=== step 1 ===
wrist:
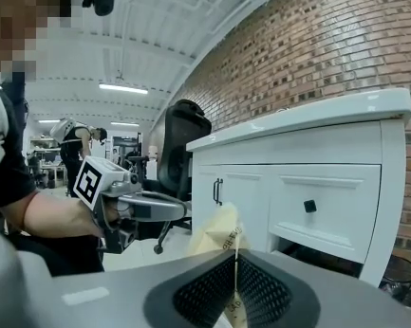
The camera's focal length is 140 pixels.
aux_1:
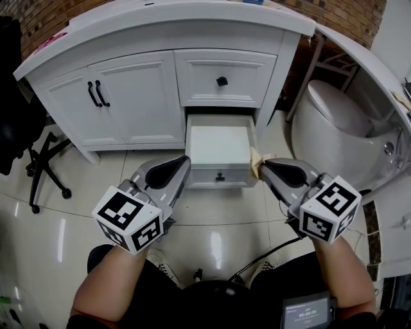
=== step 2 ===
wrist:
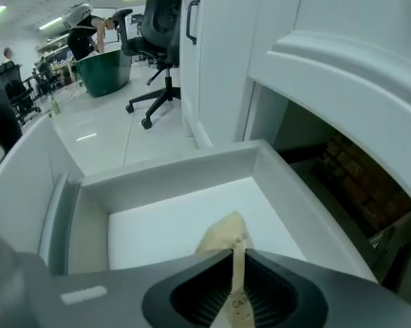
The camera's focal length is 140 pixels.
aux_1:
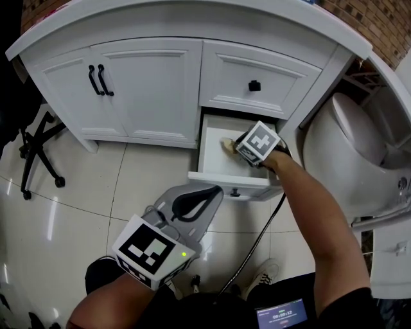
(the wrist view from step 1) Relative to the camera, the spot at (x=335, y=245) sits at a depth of 8.2in.
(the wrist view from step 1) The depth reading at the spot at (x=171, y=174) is 43.2in.
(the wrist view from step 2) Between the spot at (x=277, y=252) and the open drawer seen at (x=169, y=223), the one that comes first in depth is the spot at (x=277, y=252).
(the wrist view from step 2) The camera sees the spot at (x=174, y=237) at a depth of 5.8in.
